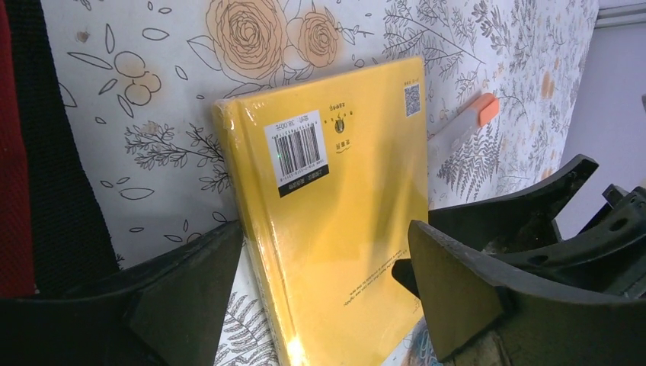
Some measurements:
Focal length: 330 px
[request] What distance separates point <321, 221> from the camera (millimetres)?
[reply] 168 mm from the camera.
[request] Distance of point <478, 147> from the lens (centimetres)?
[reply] The depth is 34.2 cm.
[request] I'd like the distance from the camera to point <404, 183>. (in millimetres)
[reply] Point <404, 183> sits about 219 mm away.
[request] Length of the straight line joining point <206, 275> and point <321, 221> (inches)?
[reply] 2.9 in
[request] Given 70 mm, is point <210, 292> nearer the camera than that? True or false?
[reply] False.
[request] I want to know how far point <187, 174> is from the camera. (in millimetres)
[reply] Around 132 mm.
